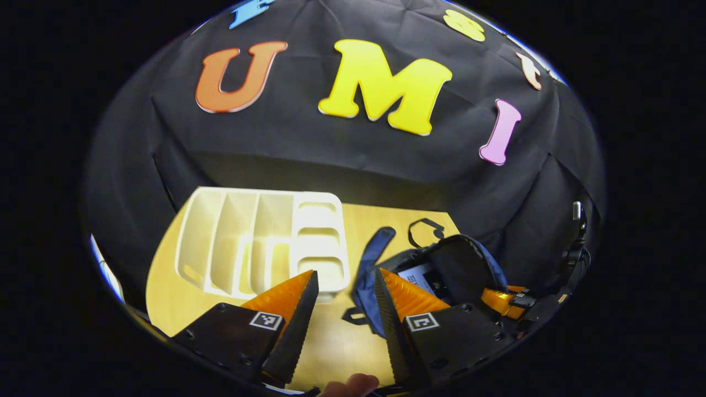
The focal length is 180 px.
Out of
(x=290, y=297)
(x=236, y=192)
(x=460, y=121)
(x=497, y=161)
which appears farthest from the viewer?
(x=497, y=161)

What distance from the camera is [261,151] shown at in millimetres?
466

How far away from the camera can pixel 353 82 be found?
0.354m

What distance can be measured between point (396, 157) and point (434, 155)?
0.131m

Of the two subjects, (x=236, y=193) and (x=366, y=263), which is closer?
(x=236, y=193)

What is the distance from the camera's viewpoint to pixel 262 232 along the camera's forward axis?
0.390m

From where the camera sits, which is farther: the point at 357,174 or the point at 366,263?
the point at 357,174

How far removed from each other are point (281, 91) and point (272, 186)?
1.158ft

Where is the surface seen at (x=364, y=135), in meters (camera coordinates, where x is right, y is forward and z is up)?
(0.035, 0.462, 0.207)

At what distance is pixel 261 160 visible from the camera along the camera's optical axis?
1.585 ft

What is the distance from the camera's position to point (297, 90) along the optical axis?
36.0cm

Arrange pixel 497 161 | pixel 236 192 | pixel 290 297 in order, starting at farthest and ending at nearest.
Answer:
1. pixel 497 161
2. pixel 236 192
3. pixel 290 297

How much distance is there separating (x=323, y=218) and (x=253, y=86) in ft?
1.496

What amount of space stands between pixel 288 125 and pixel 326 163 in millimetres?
174

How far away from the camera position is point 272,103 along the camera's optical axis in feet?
1.226

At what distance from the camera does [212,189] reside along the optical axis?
11.74 inches

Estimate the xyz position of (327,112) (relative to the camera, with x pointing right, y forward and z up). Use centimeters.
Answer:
(-6.6, 41.1, 26.7)

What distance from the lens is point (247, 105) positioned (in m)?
0.361

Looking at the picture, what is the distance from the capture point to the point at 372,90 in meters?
0.371

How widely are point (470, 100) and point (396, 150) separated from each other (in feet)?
1.091

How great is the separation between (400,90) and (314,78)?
23.1cm

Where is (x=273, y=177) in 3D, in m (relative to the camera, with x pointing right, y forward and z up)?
(-0.257, 0.529, 0.087)

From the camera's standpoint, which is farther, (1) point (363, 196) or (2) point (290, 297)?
(1) point (363, 196)
